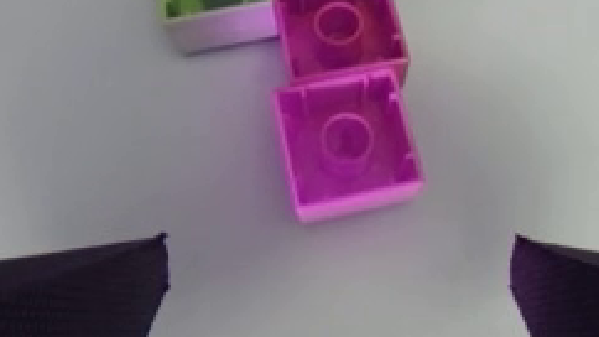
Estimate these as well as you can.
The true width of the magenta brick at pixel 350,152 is 3 cm.
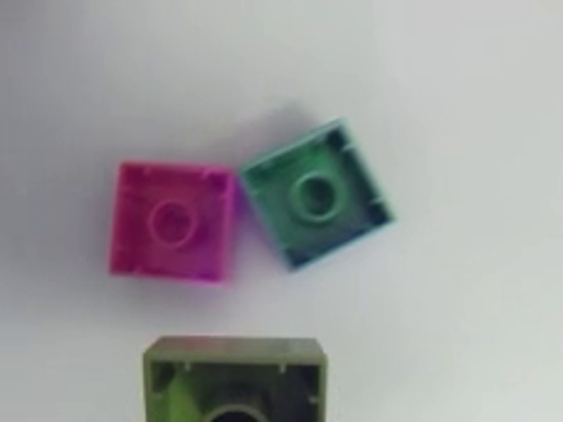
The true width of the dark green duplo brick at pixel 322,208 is 3 cm.
